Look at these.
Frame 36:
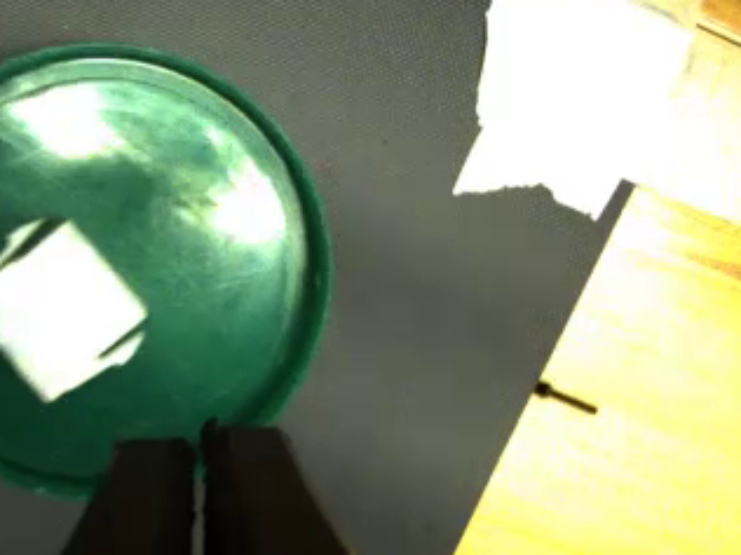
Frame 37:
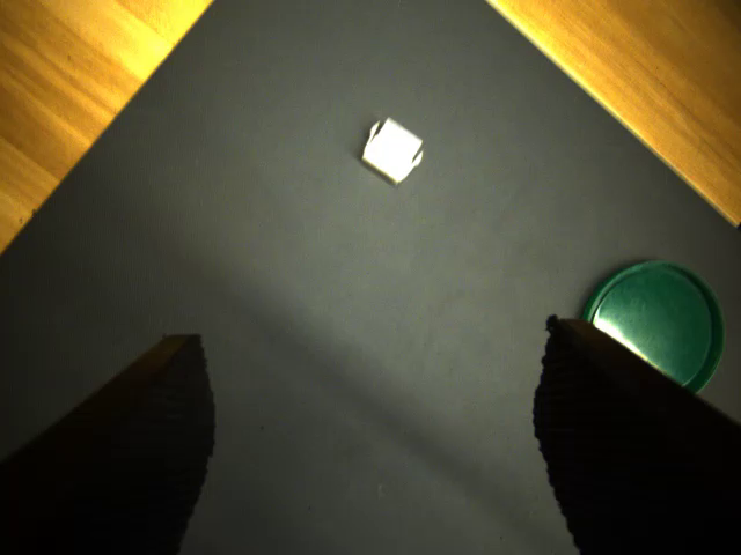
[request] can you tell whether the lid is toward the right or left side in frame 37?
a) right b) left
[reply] a
